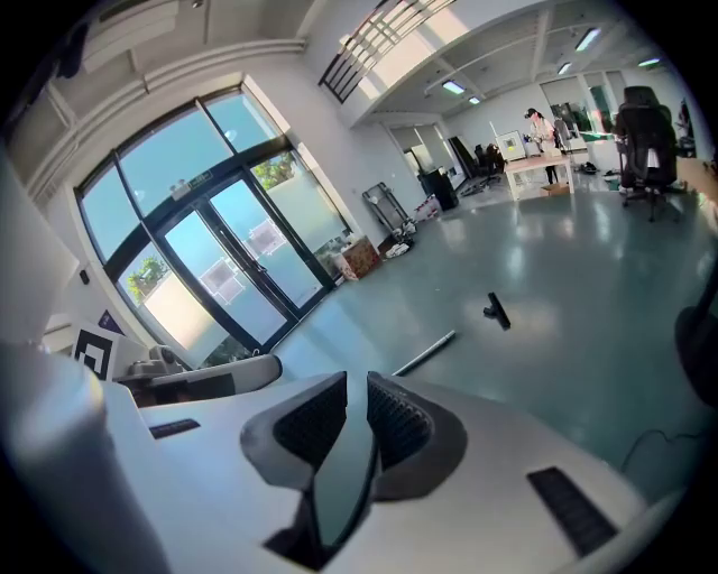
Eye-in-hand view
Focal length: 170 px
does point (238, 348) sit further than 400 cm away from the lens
No.

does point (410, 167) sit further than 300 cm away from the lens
Yes.

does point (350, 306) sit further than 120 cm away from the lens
Yes.

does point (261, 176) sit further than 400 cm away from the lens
No.

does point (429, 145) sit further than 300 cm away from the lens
Yes.

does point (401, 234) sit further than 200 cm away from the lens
Yes.

